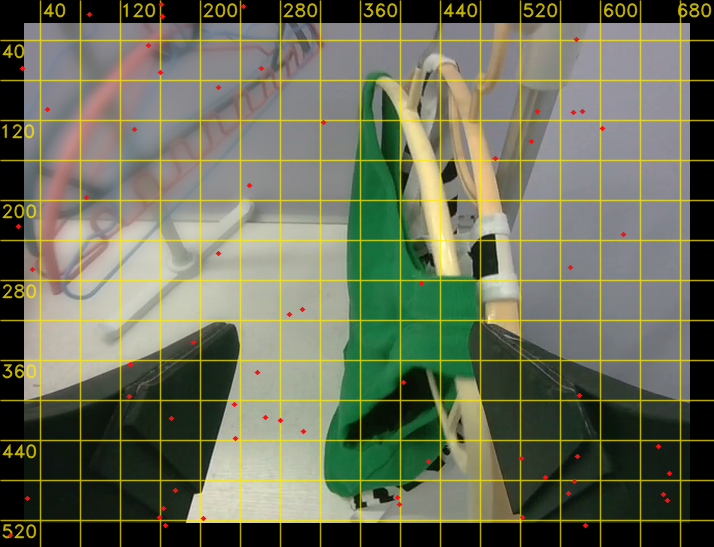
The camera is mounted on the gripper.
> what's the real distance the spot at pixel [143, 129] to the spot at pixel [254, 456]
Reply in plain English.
57 cm or so.
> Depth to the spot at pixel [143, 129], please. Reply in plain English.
It's roughly 70 cm from the lens.
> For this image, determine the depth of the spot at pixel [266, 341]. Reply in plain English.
Depth: 68 cm.
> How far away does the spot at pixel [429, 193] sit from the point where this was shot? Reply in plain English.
Roughly 21 cm.
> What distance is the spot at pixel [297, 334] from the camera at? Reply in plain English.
Depth: 69 cm.
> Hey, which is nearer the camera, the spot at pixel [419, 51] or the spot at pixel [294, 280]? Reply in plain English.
The spot at pixel [419, 51] is closer.
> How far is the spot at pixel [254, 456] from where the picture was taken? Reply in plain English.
It's 58 cm away.
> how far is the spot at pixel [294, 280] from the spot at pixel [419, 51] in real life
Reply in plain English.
Around 43 cm.
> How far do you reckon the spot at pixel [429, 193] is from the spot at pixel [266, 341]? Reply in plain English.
Around 53 cm.
